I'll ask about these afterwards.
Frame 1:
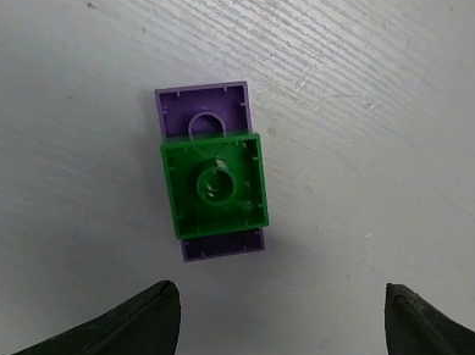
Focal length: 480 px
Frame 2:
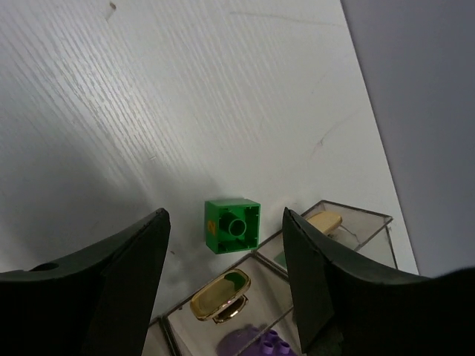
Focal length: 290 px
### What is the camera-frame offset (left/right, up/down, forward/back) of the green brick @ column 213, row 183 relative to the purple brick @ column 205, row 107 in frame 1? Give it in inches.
right: 0.2, then down: 1.1, then back: 0.4

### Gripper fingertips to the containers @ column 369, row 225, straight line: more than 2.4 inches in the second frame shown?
yep

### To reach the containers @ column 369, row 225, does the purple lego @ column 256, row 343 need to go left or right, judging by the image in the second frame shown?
right

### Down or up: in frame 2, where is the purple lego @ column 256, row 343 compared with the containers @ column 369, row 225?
down

